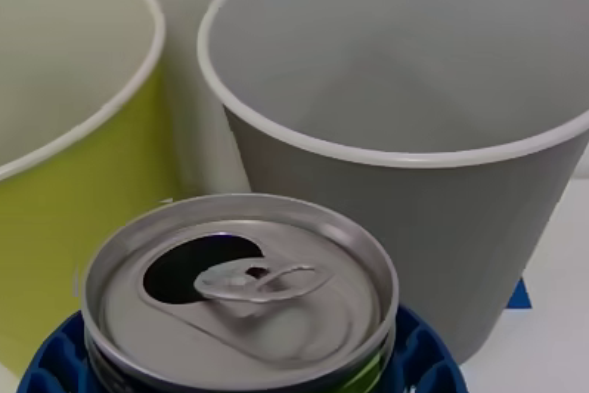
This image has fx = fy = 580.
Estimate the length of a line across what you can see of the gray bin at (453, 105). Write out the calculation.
Real size ≈ 19.5 cm
Opposite edges: (210, 9), (563, 187)
Apparent size = √((563 - 210)² + (187 - 9)²) = 395 px
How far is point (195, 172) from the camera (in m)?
0.52
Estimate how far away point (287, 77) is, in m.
0.39
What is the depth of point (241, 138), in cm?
27.4
